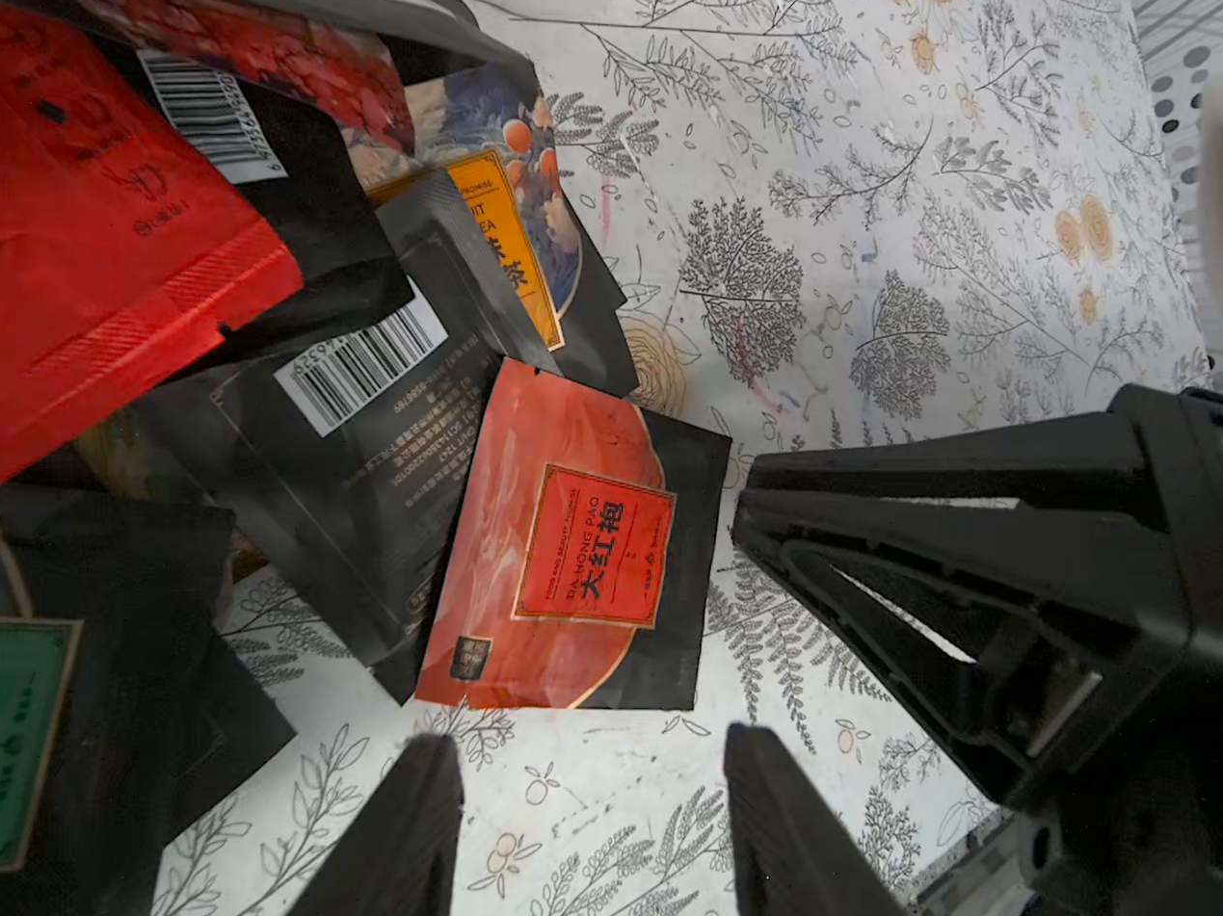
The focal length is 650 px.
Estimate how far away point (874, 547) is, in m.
0.14
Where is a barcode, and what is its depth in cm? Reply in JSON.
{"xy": [350, 368], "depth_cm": 14.1}
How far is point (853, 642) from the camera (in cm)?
15.5
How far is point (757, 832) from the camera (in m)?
0.07
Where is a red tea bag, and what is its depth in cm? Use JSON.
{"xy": [41, 292], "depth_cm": 10.0}
